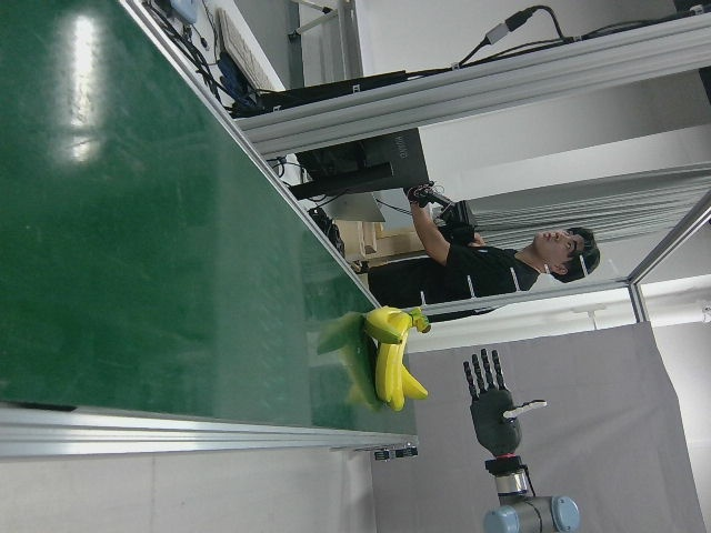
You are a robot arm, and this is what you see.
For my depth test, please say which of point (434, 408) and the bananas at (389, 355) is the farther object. Point (434, 408).
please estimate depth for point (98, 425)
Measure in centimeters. 24.6 centimeters.
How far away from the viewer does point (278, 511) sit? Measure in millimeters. 925 millimeters.
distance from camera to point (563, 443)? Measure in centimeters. 153.2 centimeters.
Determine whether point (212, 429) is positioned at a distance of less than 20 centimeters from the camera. Nope.
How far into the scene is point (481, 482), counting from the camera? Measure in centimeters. 158.7 centimeters.
